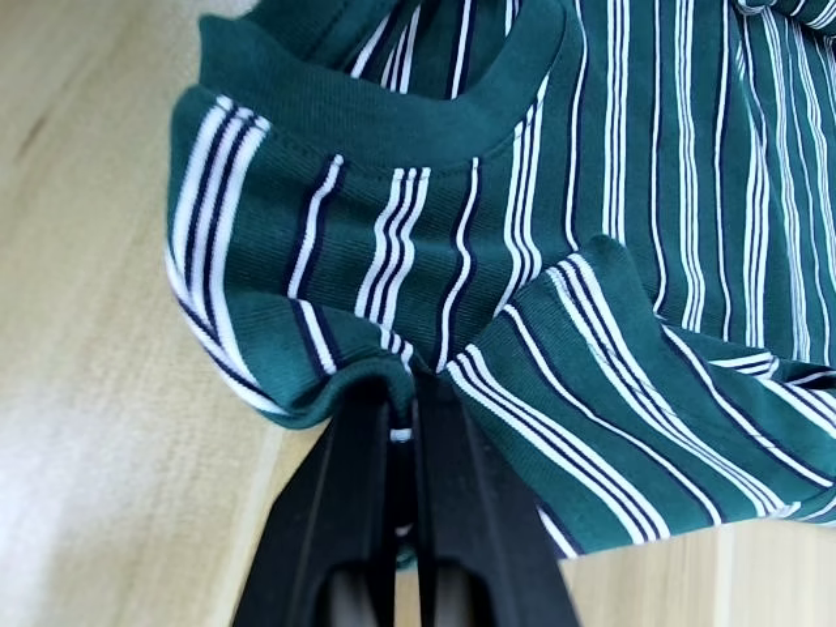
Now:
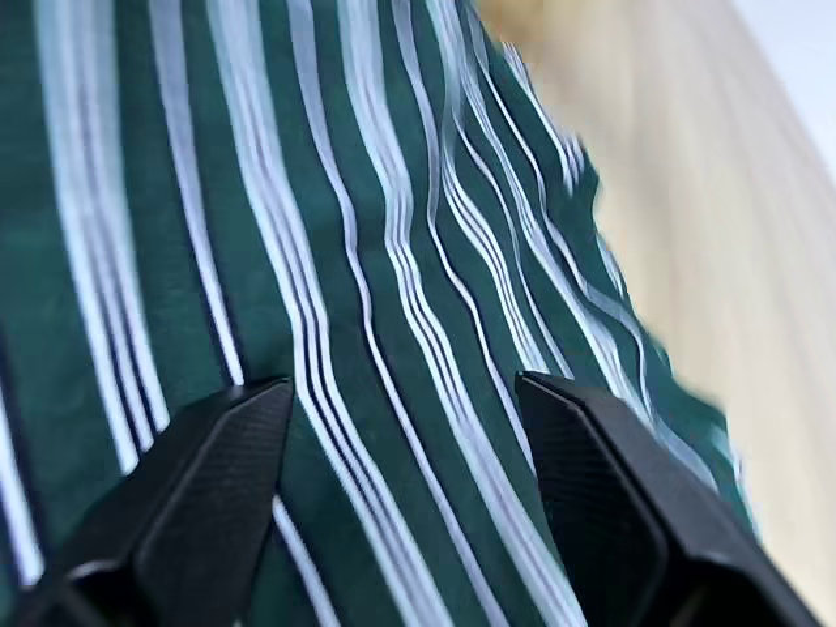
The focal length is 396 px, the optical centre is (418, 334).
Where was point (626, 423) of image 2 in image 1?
on the gripper
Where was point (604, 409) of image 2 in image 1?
on the gripper
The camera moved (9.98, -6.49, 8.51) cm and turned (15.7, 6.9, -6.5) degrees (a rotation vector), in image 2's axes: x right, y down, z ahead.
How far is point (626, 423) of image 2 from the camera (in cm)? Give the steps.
Same point in image 1: it moves with the camera, so can't triangulate
Estimated depth ≈ 6.6 cm
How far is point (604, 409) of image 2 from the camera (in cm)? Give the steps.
Same point in image 1: it moves with the camera, so can't triangulate
Estimated depth ≈ 6.8 cm
